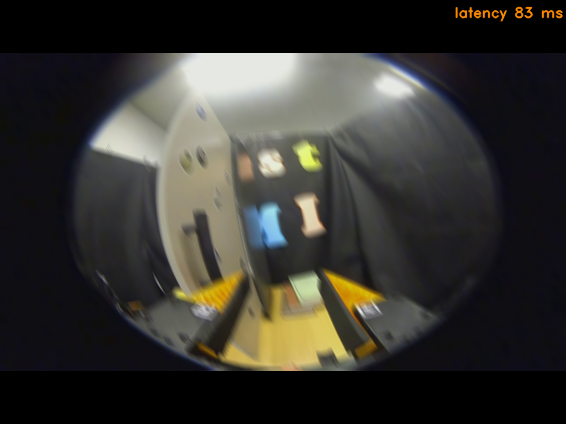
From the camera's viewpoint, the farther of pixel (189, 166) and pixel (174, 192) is pixel (189, 166).
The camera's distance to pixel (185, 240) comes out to 155 mm.
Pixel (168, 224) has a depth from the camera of 126 mm.
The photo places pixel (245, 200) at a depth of 502 mm.
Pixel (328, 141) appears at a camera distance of 1044 mm.
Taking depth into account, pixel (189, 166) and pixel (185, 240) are 132 mm apart.
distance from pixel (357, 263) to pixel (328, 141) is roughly 1162 mm
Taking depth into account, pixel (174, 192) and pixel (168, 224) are 48 mm apart.
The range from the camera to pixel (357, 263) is 864 mm.
